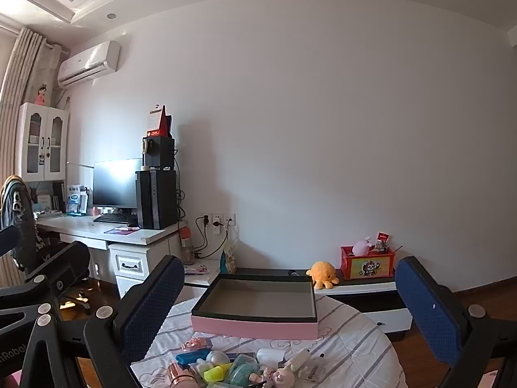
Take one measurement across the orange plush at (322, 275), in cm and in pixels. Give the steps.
Real size ≈ 18.3 cm
Endpoints: (315, 262), (330, 289)
Apparent size = √((330 - 315)² + (289 - 262)²) = 31 px
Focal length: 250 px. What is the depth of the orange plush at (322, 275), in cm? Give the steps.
Distance = focal length · real size / apparent size = 250 · 18.3 / 31 = 147.6 cm
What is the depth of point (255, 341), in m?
0.469
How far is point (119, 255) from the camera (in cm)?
119.8
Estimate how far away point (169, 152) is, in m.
1.566
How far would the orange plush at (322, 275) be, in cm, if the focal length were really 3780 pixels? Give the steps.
Distance = focal length · real size / apparent size = 3780 · 18.3 / 31 = 2231.4 cm
